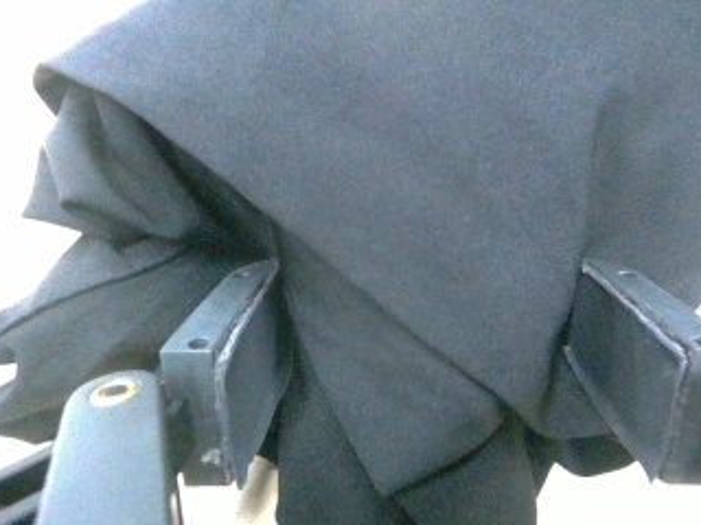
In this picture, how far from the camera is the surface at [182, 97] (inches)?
3.2 in

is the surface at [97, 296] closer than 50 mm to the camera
no

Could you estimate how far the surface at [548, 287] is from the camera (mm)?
86 mm

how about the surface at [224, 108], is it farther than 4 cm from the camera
yes

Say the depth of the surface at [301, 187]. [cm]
8.2 cm

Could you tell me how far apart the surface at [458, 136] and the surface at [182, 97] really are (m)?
0.047 m

